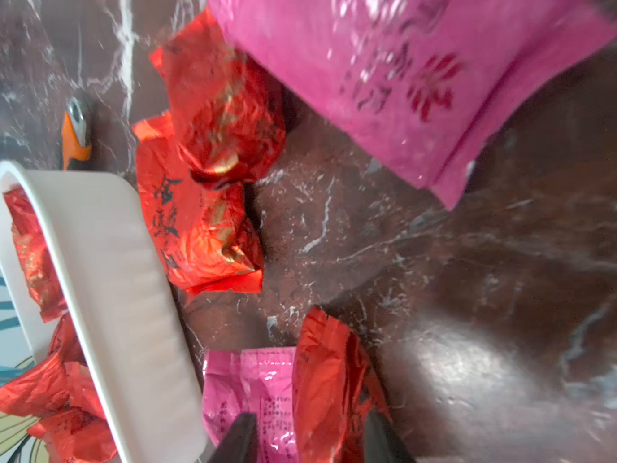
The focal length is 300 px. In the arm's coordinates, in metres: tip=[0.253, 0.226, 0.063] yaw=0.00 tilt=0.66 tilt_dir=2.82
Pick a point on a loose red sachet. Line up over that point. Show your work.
Loose red sachet: pixel (329, 401)
Going straight down, the gripper lands at: (346, 388)
Error right in the picture: about -0.005 m
Error up in the picture: about -0.005 m
Picture right, in the arm's axes = (cos(yaw), sin(yaw)) = (cos(0.00), sin(0.00)) = (1.000, 0.000)
Picture up, in the arm's axes = (-sin(yaw), cos(yaw)) = (0.000, 1.000)
Move = error right * picture right + error up * picture up = -0.005 * (1.000, 0.000) + (-0.005) * (0.000, 1.000) = (-0.005, -0.005) m
Goal = tip + move = (0.253, 0.226) + (-0.005, -0.005) = (0.248, 0.221) m
Length of the move = sqrt((-0.005)^2 + (-0.005)^2) = 0.007 m
Lined up already (within 0.02 m)? 0.007 < 0.02, so yes
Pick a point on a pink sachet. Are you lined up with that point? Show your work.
Pink sachet: pixel (258, 392)
Going straight down, the gripper lands at: (346, 388)
Error right in the picture: about -0.055 m
Error up in the picture: about -0.032 m
Picture right, in the arm's axes = (cos(yaw), sin(yaw)) = (cos(0.00), sin(0.00)) = (1.000, 0.000)
Picture up, in the arm's axes = (-sin(yaw), cos(yaw)) = (0.000, 1.000)
Move = error right * picture right + error up * picture up = -0.055 * (1.000, 0.000) + (-0.032) * (0.000, 1.000) = (-0.055, -0.032) m
Goal = tip + move = (0.253, 0.226) + (-0.055, -0.032) = (0.198, 0.194) m
Length of the move = sqrt((-0.055)^2 + (-0.032)^2) = 0.064 m
Lined up (within 0.02 m)? 0.064 >= 0.02, so no
